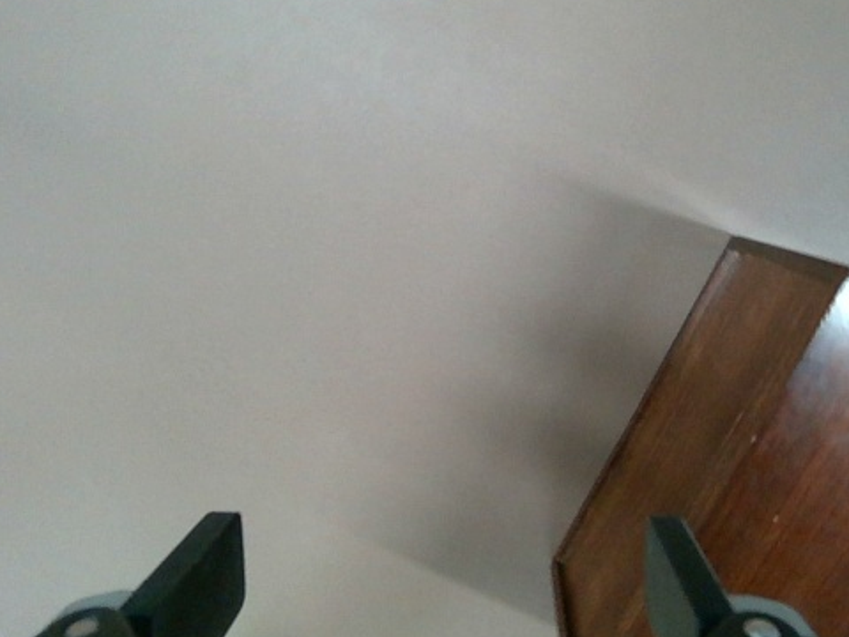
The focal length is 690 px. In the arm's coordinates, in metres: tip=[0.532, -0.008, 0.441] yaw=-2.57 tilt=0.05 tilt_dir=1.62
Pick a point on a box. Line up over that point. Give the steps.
Box: pixel (798, 478)
Going straight down, the gripper lands at: (488, 296)
Gap right in the image ≈ 0.189 m
Gap up in the image ≈ -0.083 m
Image right, in the arm's axes = (cos(yaw), sin(yaw)) = (cos(-2.57), sin(-2.57)) = (-0.841, -0.541)
Image up, in the arm's axes = (-sin(yaw), cos(yaw)) = (0.541, -0.841)
Move = gap right · image right + gap up · image up = 0.189 · (-0.841, -0.541) + (-0.083) · (0.541, -0.841) = (-0.204, -0.032) m
New position = tip + move = (0.532, -0.008) + (-0.204, -0.032) = (0.328, -0.040) m
Length of the move = √((-0.204)² + (-0.032)²) = 0.206 m
Lined up to begin with (within 0.02 m)? 0.206 ≥ 0.02, so no
